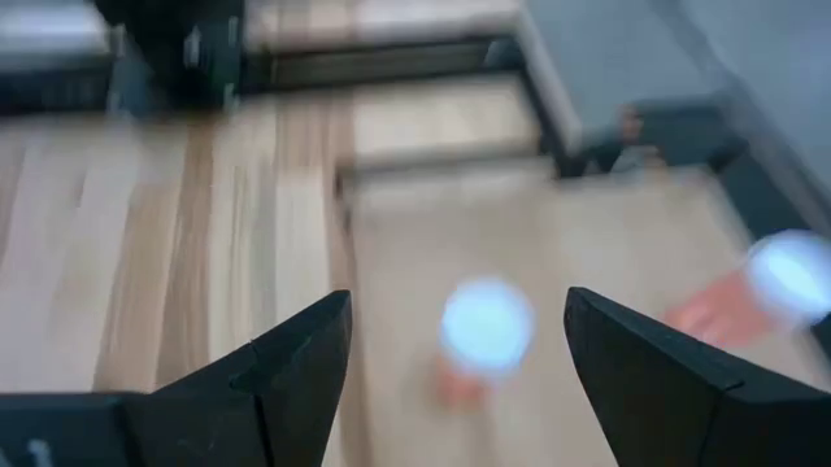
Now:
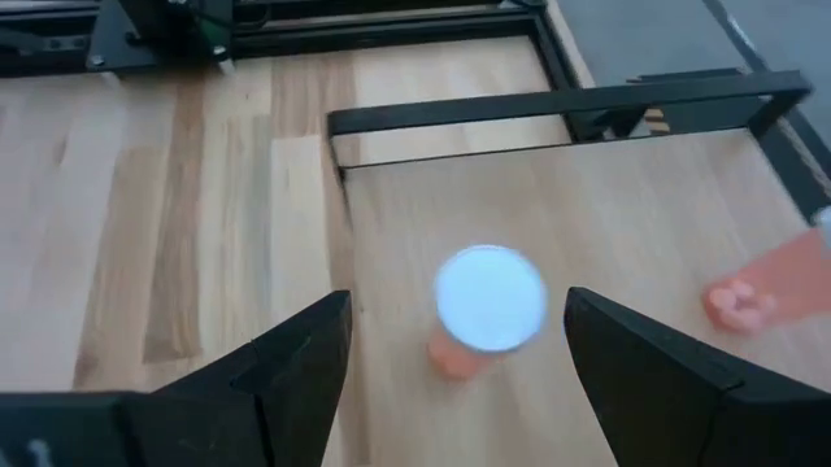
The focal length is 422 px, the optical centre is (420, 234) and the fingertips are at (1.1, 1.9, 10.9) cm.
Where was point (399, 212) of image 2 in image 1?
[397, 251]
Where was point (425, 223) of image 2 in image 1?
[420, 262]
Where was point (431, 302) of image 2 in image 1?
[430, 336]
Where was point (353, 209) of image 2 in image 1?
[357, 250]
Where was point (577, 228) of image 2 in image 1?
[556, 264]
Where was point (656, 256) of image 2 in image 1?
[625, 286]
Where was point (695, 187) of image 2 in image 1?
[658, 226]
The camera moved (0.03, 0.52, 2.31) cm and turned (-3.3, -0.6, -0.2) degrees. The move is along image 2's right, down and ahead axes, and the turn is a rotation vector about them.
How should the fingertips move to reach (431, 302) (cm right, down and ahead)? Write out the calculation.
Same point in image 1: (430, 336)
Lens distortion: small
Without the rotation = (430, 336) rotated by (3.3, 0.6, 0.2) degrees = (434, 311)
Shift in y = 311 − 302 = 9 px, too small to triangulate
Estimated depth ≈ 15.9 cm
Right of the camera = (x − centre x) × depth ÷ focal length = (431 − 420) × 15.9 ÷ 422 = 0.4 cm
Down from the camera = (y − centre y) × depth ÷ focal length = (302 − 234) × 15.9 ÷ 422 = 2.6 cm
Offset = (right, down, depth) − fingertips = (0.4, 2.6, 15.9) − (1.1, 1.9, 10.9) = (-0.7, 0.7, 5.0) cm
Would closing now pinch that exact spot? no
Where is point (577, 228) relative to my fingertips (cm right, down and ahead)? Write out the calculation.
Same point in image 1: (556, 264)
Lens distortion: small
Without the rotation = (556, 264) rotated by (3.3, 0.6, 0.2) degrees = (560, 240)
Shift in x = 560 − 577 = -17 px
Pixels from centre = 560 − 420 = 140 px
Depth = (focal length × move right − pixels from centre × move ahead) ÷ shift = (422 × 0.03 − 140 × 2.31) ÷ (-17) = (12.66 − 323.4) ÷ (-17) = -310.74 ÷ (-17) = 18.3 cm
Right of the camera = (x − centre x) × depth ÷ focal length = (577 − 420) × 18.3 ÷ 422 = 6.8 cm
Down from the camera = (y − centre y) × depth ÷ focal length = (228 − 234) × 18.3 ÷ 422 = -0.3 cm
Offset = (right, down, depth) − fingertips = (6.8, -0.3, 18.3) − (1.1, 1.9, 10.9) = (5.7, -2.2, 7.4) cm
Would closing now pinch that exact spot? no
